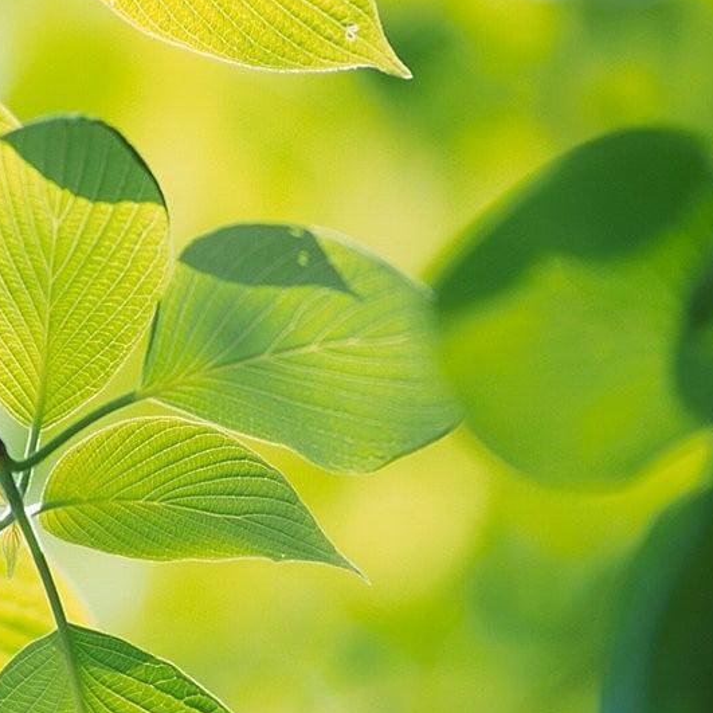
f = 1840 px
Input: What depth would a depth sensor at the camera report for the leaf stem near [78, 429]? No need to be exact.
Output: 37 cm
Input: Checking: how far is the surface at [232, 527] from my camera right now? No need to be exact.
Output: 35 cm
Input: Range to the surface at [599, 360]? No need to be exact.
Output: 24 cm
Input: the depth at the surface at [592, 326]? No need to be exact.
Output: 24 cm
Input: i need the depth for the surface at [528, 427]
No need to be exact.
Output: 24 cm
